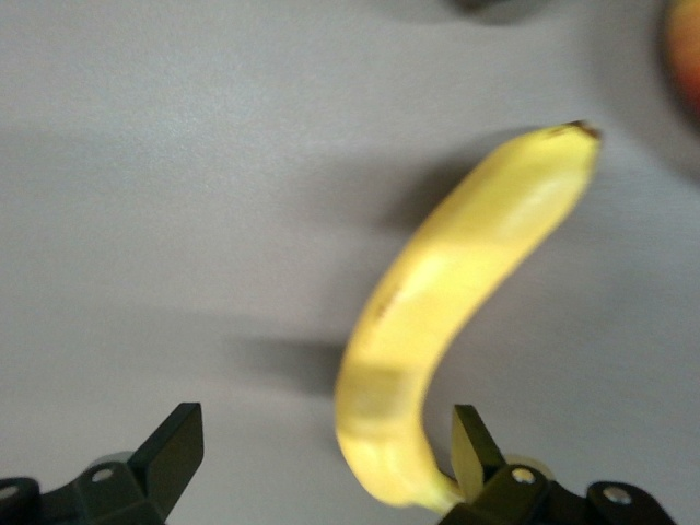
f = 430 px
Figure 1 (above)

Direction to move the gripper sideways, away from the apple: left.
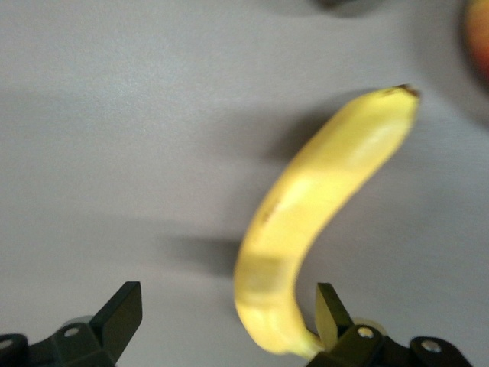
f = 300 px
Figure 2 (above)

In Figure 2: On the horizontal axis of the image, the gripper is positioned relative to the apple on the left.
